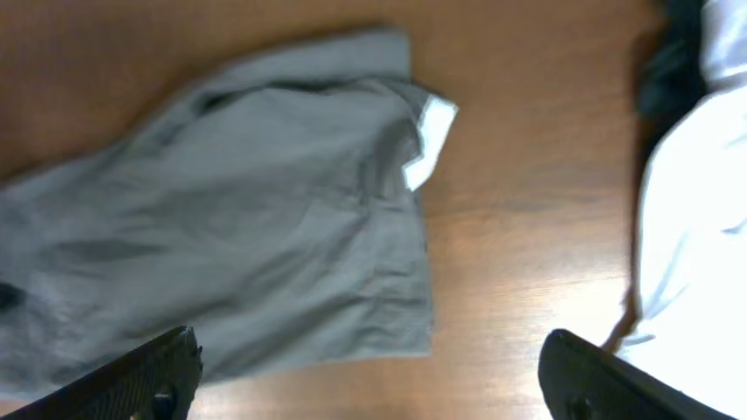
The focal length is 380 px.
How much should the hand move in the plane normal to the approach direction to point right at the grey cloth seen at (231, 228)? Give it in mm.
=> left 148 millimeters; down 114 millimeters
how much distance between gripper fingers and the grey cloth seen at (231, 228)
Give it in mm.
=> approx 339 millimeters
